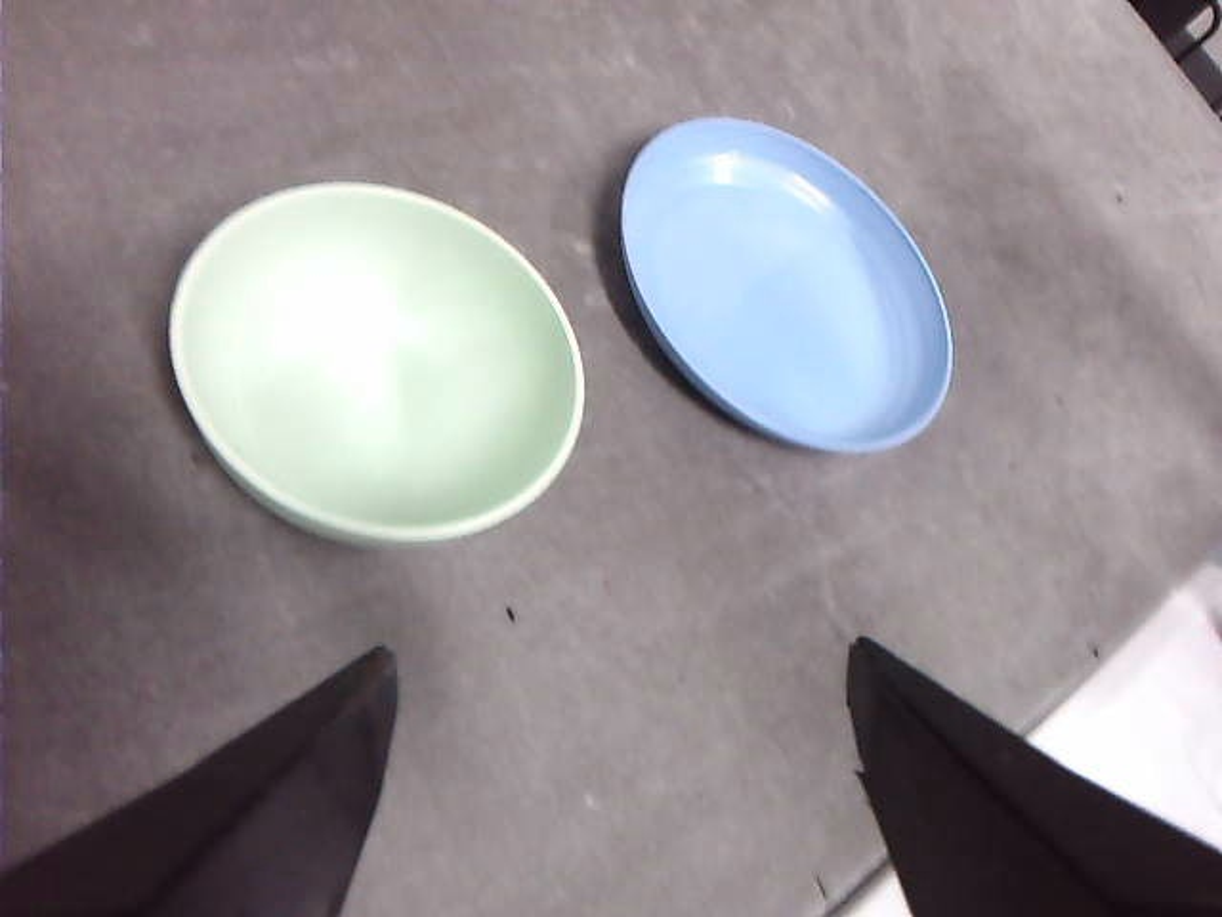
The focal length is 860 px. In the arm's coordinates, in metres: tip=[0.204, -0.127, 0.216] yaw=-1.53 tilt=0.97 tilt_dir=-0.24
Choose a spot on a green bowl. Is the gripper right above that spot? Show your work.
Green bowl: at (375, 358)
Going straight down, the gripper lands at: (399, 858)
Offset right in the image: about -0.037 m
Offset up in the image: about 0.178 m
Image right, in the arm's axes = (cos(yaw), sin(yaw)) = (cos(-1.53), sin(-1.53)) = (0.041, -0.999)
Image up, in the arm's axes = (-sin(yaw), cos(yaw)) = (0.999, 0.041)
Move = offset right * image right + offset up * image up = -0.037 * (0.041, -0.999) + 0.178 * (0.999, 0.041) = (0.176, 0.044) m
Goal = tip + move = (0.204, -0.127) + (0.176, 0.044) = (0.380, -0.083) m
Distance to move = sqrt(0.176^2 + 0.044^2) = 0.181 m
Lined up (within 0.02 m)? 0.181 >= 0.02, so no
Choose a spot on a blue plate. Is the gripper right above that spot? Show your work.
Blue plate: at (787, 291)
Going straight down, the gripper lands at: (399, 858)
Offset right in the image: about 0.169 m
Offset up in the image: about 0.290 m
Image right, in the arm's axes = (cos(yaw), sin(yaw)) = (cos(-1.53), sin(-1.53)) = (0.041, -0.999)
Image up, in the arm's axes = (-sin(yaw), cos(yaw)) = (0.999, 0.041)
Move = offset right * image right + offset up * image up = 0.169 * (0.041, -0.999) + 0.290 * (0.999, 0.041) = (0.297, -0.157) m
Goal = tip + move = (0.204, -0.127) + (0.297, -0.157) = (0.501, -0.284) m
Distance to move = sqrt(0.297^2 + (-0.157)^2) = 0.336 m
Lined up (within 0.02 m)? 0.336 >= 0.02, so no
